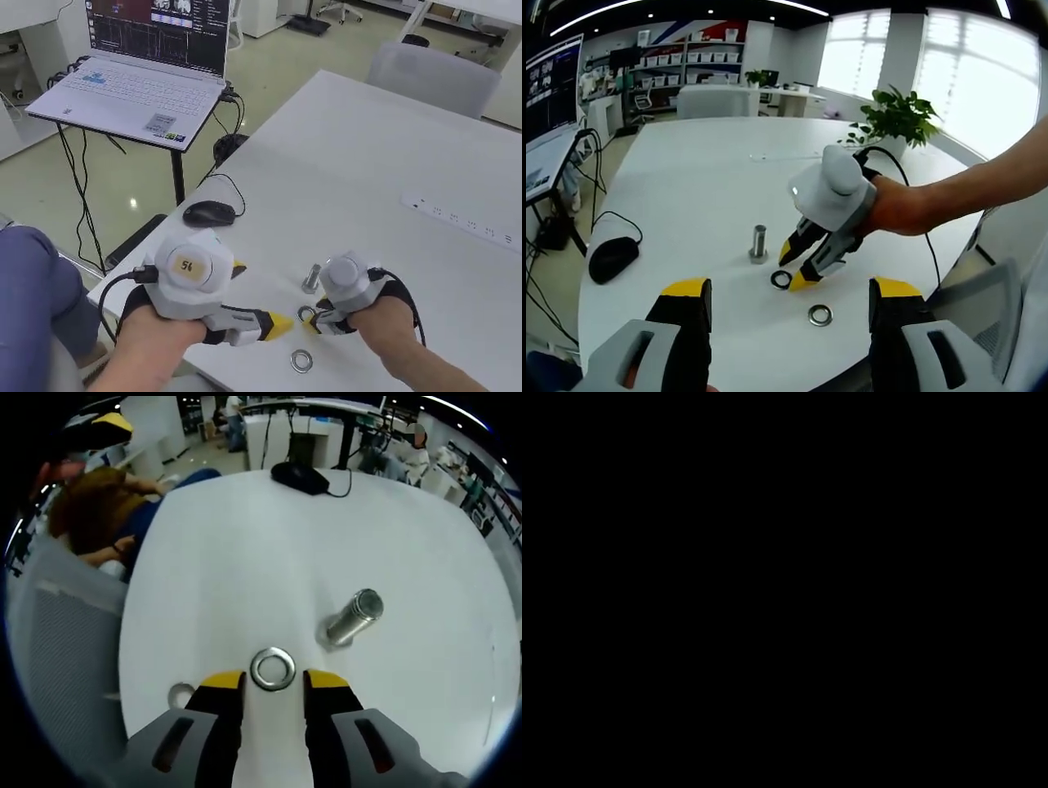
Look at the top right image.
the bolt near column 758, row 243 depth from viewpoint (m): 0.30
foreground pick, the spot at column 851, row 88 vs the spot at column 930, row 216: spot at column 930, row 216
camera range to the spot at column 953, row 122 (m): 1.82
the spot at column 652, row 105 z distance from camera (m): 3.63
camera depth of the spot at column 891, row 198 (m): 0.20
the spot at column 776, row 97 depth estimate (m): 3.75
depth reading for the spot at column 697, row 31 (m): 3.26
